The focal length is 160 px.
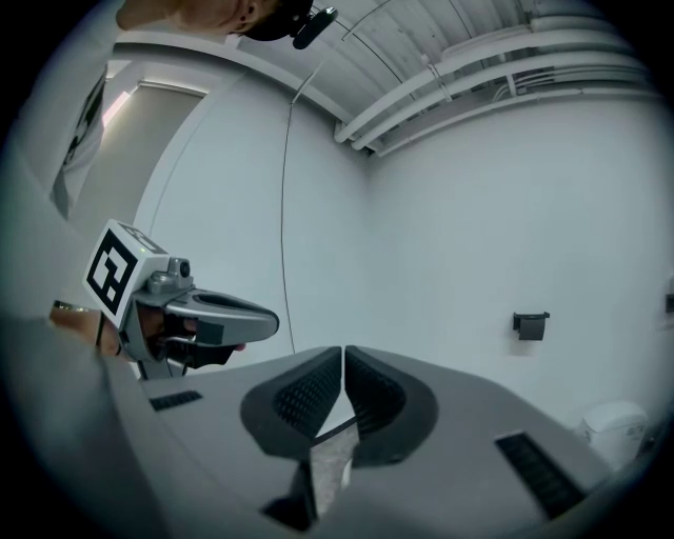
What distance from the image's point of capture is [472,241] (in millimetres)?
801

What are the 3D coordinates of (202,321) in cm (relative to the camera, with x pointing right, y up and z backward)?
(-11.1, -4.3, -10.0)

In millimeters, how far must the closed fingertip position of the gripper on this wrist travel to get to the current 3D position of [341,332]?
1083

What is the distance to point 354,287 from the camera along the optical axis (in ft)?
4.05

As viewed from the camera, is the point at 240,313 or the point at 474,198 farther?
the point at 474,198

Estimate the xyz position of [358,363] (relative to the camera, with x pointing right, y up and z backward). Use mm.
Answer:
(11, -62, -93)

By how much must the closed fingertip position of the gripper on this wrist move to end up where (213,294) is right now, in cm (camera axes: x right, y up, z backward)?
(-14.3, 2.2, -4.9)

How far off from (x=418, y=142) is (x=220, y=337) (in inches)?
69.11

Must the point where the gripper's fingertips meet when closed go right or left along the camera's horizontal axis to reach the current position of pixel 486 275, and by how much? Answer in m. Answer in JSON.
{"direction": "right", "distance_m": 0.831}

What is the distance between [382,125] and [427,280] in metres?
1.28

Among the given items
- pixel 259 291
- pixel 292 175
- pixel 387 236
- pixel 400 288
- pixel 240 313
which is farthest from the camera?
pixel 387 236

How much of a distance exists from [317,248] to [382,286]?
0.61 m

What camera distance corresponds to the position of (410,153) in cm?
119.0

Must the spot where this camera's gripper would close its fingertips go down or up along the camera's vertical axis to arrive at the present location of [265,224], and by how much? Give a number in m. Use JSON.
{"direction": "up", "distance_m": 0.293}

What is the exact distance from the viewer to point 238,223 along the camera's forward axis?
0.71 m

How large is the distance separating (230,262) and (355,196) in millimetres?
1135

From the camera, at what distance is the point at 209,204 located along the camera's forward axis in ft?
2.01

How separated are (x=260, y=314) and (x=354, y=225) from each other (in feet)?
4.09

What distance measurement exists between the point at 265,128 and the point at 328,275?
1115 millimetres

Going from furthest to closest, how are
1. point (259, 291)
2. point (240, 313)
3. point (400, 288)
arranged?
point (400, 288), point (259, 291), point (240, 313)

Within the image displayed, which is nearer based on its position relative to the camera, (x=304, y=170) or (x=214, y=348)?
(x=214, y=348)

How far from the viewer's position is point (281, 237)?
34.34 inches

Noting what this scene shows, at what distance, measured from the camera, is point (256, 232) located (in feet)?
2.54

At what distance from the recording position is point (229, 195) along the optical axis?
0.68 meters

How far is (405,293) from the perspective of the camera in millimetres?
1101

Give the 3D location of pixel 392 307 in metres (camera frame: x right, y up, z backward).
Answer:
(0.387, -0.305, -1.163)

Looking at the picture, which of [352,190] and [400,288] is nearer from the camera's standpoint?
[400,288]
